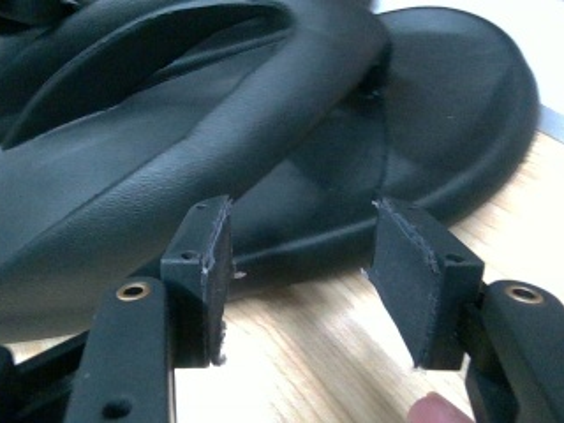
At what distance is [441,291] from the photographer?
0.240 ft

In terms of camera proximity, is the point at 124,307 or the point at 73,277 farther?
the point at 73,277

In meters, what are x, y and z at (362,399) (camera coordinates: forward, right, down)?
(0.120, 0.025, 0.058)

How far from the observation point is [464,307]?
7.3 cm

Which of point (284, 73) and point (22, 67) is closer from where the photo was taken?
point (284, 73)

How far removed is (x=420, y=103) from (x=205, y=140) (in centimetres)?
10.7

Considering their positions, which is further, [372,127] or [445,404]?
[372,127]

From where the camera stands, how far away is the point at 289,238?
0.119 m

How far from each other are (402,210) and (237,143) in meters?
0.044

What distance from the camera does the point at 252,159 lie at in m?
0.098

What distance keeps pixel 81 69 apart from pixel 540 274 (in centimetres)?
20.7

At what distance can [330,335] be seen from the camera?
0.132 metres

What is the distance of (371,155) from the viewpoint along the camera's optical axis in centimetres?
14.8

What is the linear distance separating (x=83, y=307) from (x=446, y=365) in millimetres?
101

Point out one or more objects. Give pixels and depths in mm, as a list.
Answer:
- wooden counter [316,353]: 129 mm

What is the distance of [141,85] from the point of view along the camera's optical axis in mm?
189

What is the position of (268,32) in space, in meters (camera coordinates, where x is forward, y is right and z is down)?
(0.184, -0.007, -0.086)

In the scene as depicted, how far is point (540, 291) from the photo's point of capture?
7.0 cm
